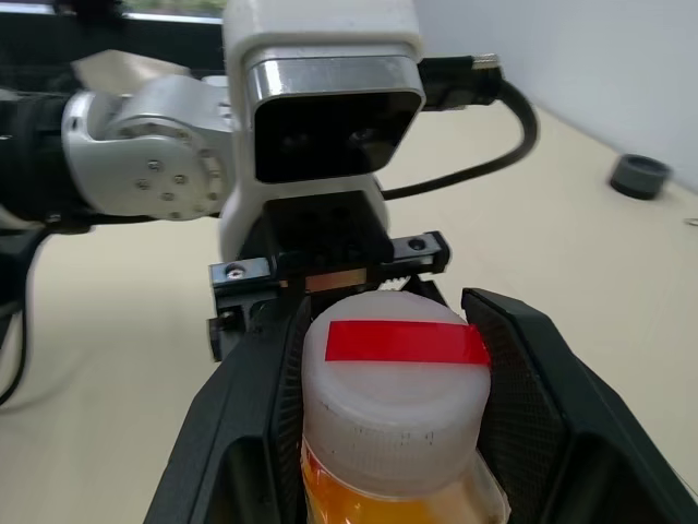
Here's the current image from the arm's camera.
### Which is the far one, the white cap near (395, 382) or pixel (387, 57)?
Pixel (387, 57).

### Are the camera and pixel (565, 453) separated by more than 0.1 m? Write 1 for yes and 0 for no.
0

